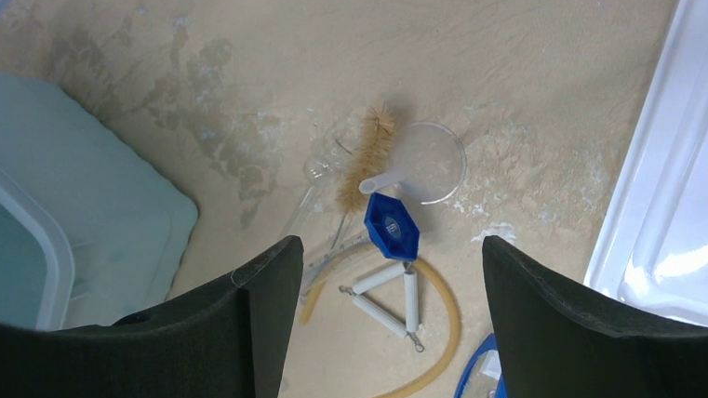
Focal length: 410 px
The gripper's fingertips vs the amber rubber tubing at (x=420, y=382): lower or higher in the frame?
Higher.
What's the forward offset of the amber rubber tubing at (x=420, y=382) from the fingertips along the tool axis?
0.6 in.
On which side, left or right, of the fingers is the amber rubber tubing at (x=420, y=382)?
Right.
